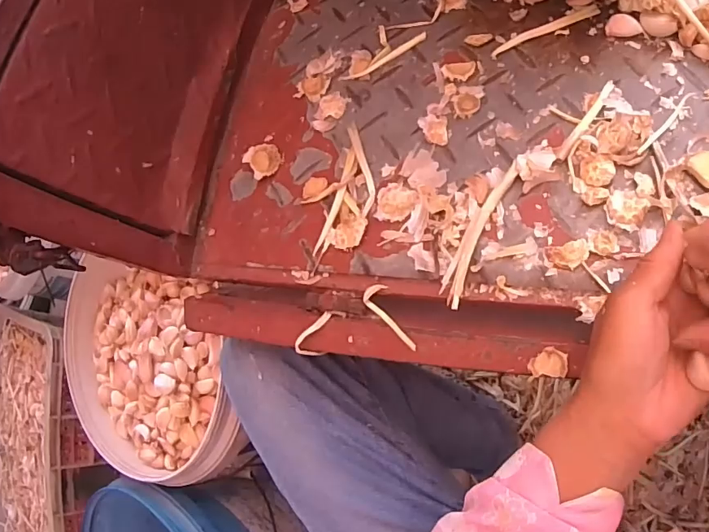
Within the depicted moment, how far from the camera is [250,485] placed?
2.056 ft

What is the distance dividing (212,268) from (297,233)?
0.08 meters

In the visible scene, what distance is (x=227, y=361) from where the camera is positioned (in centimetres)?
41.0

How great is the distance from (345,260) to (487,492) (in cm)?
17.3

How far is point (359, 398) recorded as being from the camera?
1.336 feet

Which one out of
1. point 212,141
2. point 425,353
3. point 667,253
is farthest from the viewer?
point 212,141

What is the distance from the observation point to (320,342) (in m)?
0.34

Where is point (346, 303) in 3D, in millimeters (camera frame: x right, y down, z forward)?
(-5, 24, 333)

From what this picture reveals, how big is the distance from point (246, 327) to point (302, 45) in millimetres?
231

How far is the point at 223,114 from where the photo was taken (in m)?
0.39

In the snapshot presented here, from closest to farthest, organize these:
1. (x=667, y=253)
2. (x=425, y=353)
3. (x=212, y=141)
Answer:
(x=667, y=253)
(x=425, y=353)
(x=212, y=141)

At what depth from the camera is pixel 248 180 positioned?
0.39 meters

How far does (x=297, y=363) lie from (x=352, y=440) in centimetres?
7.4

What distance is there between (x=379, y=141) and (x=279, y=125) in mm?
90

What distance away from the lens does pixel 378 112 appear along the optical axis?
36.2cm

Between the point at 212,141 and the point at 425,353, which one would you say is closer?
the point at 425,353

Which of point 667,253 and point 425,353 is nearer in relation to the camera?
point 667,253

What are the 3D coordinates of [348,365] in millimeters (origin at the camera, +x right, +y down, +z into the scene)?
(-7, 84, 426)

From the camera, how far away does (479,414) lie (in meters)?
0.53

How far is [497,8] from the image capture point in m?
0.34

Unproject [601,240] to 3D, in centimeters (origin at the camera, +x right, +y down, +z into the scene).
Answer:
(14.8, -1.6, 27.6)

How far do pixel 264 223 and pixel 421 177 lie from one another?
4.87 inches

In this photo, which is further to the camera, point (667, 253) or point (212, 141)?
point (212, 141)
